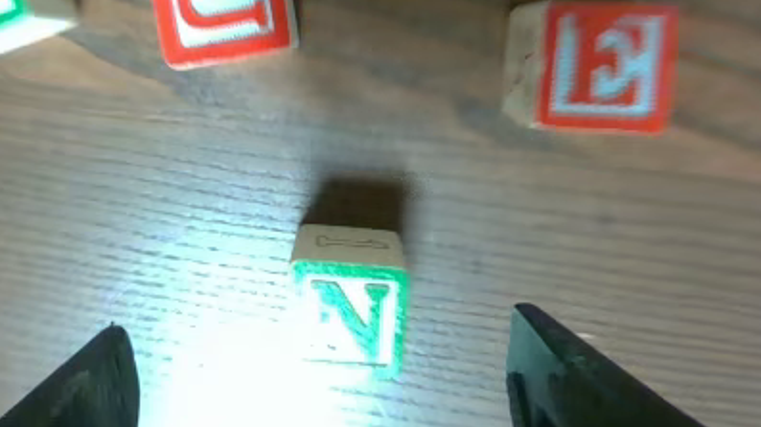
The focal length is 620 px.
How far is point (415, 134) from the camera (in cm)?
17.5
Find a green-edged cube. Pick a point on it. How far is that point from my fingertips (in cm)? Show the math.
Where the fingertips would meet: pixel (302, 372), depth ≈ 9.5 cm
Green-edged cube: pixel (351, 274), depth ≈ 15.2 cm
Forward = object depth − fingertip depth = 15.2 − 9.5 = 5.7 cm
Right of the fingertips ≈ 1.2 cm
Down from the fingertips ≈ -0.3 cm
Distance = √(forward² + right² + down²) = √(5.7² + 1.2² + (-0.3)²) = 5.8 cm
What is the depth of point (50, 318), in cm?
19.0
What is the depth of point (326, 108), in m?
0.176
